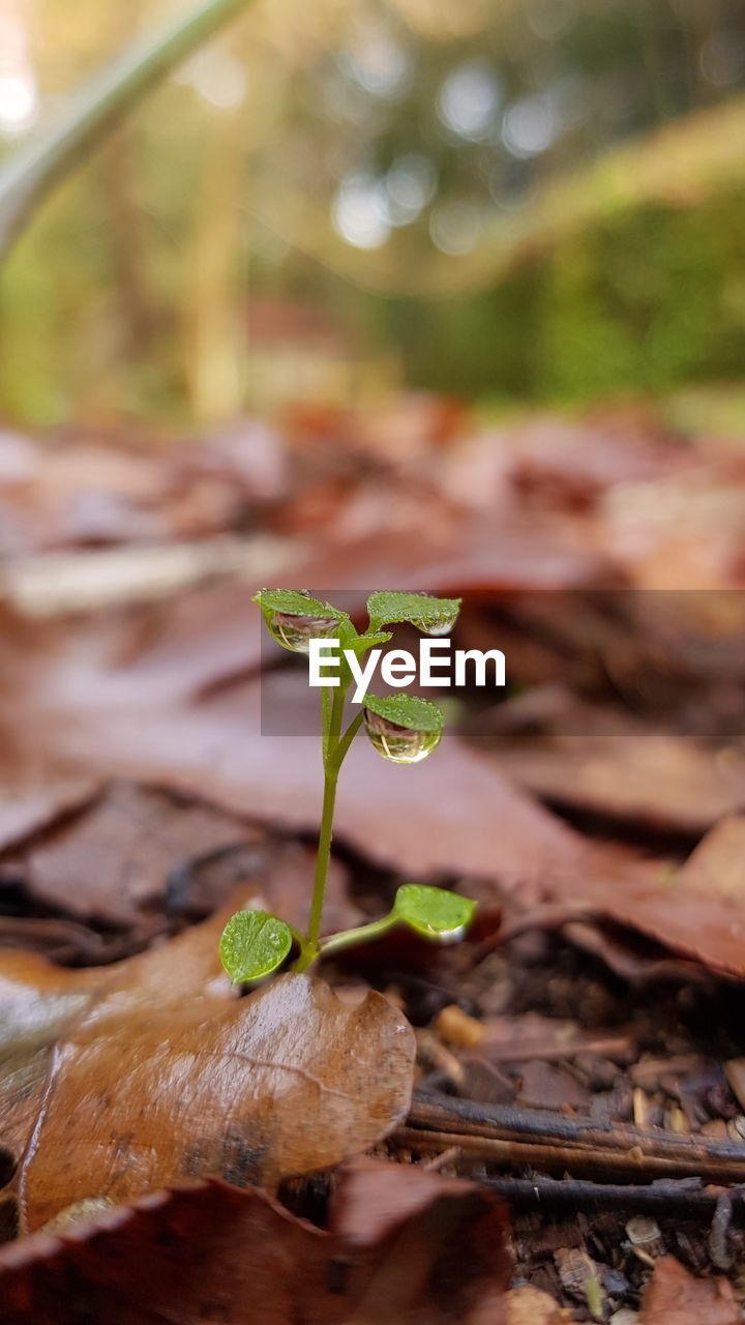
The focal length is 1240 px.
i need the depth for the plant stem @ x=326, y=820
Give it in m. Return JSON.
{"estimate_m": 0.134}
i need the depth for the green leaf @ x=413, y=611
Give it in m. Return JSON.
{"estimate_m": 0.129}
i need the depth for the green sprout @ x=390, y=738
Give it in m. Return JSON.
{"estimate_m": 0.131}
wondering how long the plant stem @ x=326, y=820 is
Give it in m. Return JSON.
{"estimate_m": 0.030}
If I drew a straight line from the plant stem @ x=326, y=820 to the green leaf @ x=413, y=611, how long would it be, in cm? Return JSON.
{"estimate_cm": 2.5}
